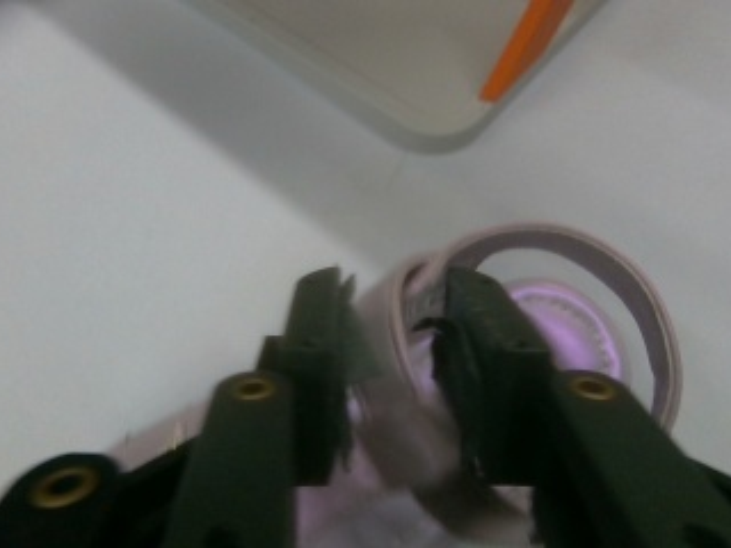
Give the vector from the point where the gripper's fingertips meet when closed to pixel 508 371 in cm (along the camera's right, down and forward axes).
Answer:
(1.7, 0.8, -3.8)

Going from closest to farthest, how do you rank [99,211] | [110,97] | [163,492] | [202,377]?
[163,492] < [202,377] < [99,211] < [110,97]

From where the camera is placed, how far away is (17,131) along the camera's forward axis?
206 mm

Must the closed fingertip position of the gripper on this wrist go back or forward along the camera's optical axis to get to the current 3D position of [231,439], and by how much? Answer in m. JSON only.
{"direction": "back", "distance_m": 0.053}

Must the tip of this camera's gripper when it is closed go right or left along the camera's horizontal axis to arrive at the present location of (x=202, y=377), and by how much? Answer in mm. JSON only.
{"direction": "left", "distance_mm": 60}

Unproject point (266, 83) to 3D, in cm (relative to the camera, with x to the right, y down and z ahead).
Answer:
(-4.4, -8.4, 21.7)

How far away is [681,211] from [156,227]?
20.2 cm

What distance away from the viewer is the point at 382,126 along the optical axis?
206 mm

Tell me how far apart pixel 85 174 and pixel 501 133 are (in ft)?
0.564

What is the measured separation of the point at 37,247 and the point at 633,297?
221 mm

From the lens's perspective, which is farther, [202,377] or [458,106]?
[458,106]

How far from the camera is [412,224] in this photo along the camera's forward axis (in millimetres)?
190

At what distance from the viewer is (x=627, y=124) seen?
0.211m

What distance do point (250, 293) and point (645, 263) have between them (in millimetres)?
145

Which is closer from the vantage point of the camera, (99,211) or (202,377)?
(202,377)

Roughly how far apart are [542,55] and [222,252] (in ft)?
0.543

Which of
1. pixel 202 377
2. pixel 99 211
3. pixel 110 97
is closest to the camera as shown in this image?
pixel 202 377

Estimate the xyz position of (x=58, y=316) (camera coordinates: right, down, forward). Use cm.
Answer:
(-11.1, 1.5, 17.4)

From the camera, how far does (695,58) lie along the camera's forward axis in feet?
0.742

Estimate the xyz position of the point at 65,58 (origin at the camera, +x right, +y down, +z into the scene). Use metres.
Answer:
(-0.139, -0.100, 0.223)

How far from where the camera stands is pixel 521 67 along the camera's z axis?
0.646 feet

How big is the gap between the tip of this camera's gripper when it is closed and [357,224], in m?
0.082

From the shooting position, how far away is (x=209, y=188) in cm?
19.6

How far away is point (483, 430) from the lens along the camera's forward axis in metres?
0.078

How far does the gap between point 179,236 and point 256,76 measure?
8.3cm

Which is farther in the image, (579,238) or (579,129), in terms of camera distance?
(579,129)

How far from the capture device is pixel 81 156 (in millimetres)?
201
